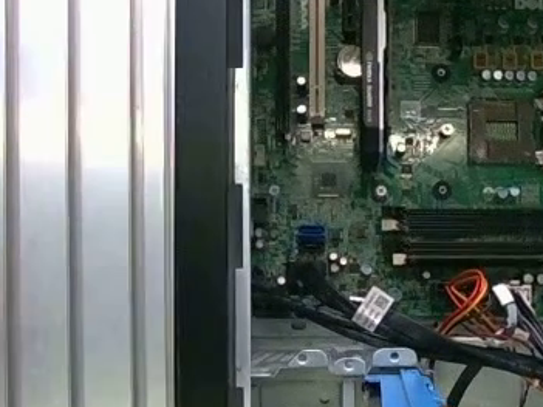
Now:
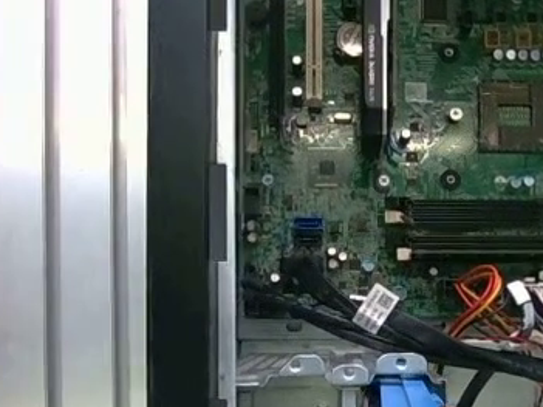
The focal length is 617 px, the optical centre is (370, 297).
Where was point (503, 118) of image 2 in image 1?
[491, 133]
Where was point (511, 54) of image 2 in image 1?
[498, 75]
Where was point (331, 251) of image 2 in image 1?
[333, 256]
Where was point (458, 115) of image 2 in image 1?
[449, 130]
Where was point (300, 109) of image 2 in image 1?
[304, 125]
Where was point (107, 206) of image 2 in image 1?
[126, 213]
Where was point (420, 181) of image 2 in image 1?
[414, 192]
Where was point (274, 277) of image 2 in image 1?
[280, 280]
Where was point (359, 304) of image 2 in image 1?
[358, 304]
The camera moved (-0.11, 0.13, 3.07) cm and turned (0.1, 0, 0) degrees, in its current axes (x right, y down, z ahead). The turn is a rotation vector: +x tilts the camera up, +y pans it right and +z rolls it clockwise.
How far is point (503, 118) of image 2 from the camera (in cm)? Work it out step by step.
Match in image 1: (491, 133)
Lens distortion: small
Without the rotation = (491, 133) rotated by (-0.1, 0, 0) degrees = (491, 134)
Disparity in y = 134 - 118 = 16 px
Pixels from centre = 134 - 297 = -163 px
Depth = (focal length · move down - pixels from centre · move ahead) / disparity = (617 · 0.13 - (-163) · 3.07) / 16 = (80.21 - (-500.41)) / 16 = 580.62 / 16 = 36.3 cm
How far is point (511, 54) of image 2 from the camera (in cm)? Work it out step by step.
Match in image 1: (498, 75)
Lens distortion: small
Without the rotation = (498, 75) rotated by (-0.1, 0, 0) degrees = (498, 76)
Disparity in y = 76 - 54 = 22 px
Pixels from centre = 76 - 297 = -221 px
Depth = (focal length · move down - pixels from centre · move ahead) / disparity = (617 · 0.13 - (-221) · 3.07) / 22 = (80.21 - (-678.47)) / 22 = 758.68 / 22 = 34.5 cm
